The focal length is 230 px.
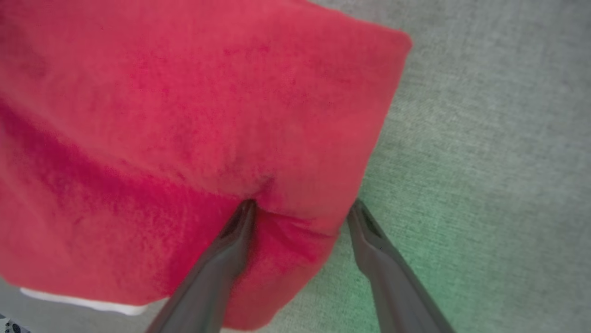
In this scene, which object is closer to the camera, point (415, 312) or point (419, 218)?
point (415, 312)

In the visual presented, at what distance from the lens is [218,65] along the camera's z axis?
0.295 ft

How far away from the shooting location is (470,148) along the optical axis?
0.267 feet

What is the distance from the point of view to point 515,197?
0.08 metres

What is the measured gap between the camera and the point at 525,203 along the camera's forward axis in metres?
0.08

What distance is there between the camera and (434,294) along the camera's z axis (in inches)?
3.50

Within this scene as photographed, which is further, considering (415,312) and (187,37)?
(187,37)

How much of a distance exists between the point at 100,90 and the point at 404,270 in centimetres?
13.6

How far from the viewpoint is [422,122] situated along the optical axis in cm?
8.3

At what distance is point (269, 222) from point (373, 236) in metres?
0.04

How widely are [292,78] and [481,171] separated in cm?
7.8

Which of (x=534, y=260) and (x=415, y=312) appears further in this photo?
(x=534, y=260)

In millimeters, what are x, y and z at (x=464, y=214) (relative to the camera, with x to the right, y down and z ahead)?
(64, 19, 84)

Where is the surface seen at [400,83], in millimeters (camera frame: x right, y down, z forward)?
(39, -30, 82)

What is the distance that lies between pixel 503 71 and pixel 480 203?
0.158 ft

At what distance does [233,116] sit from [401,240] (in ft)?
0.27

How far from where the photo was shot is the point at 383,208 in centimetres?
8.8

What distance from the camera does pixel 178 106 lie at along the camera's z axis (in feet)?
0.31

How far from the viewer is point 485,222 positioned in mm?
83

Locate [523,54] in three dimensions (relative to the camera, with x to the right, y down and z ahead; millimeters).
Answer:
(82, -39, 77)

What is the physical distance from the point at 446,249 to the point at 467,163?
34 millimetres
